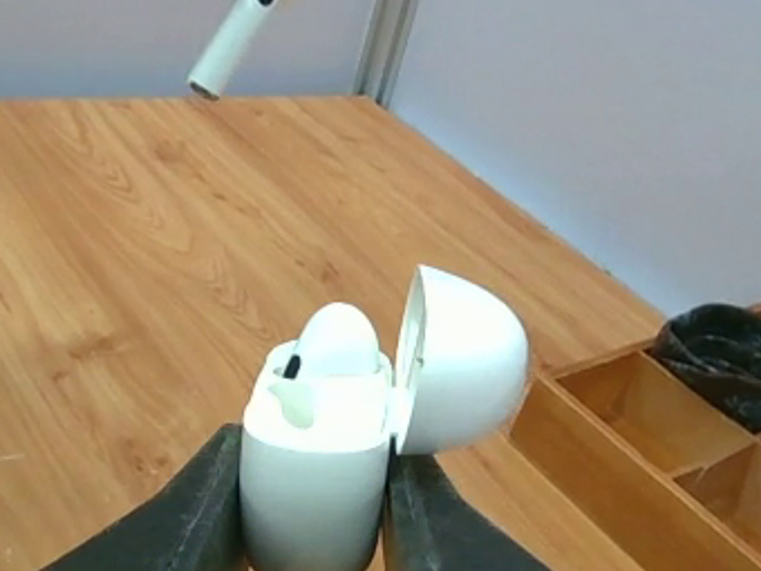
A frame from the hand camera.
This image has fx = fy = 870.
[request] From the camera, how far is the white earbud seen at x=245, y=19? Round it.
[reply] 13cm.
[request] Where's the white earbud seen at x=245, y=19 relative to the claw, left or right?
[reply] Confirmed: left.
